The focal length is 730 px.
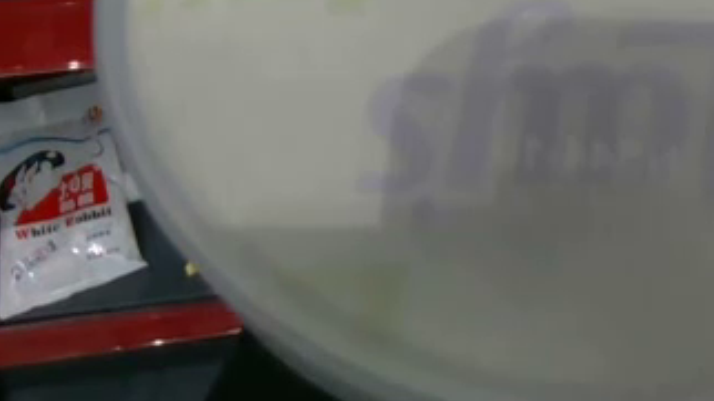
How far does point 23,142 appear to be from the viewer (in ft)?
2.580

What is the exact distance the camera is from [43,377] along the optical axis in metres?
1.142

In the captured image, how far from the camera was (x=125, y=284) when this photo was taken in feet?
2.484

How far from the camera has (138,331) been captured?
75.8 cm

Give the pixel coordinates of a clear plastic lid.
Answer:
[590,78]

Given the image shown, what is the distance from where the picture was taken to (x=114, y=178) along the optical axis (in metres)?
0.763

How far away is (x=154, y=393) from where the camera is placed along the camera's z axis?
111.5 centimetres

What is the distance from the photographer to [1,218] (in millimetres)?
765

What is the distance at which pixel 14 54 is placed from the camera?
0.390 meters
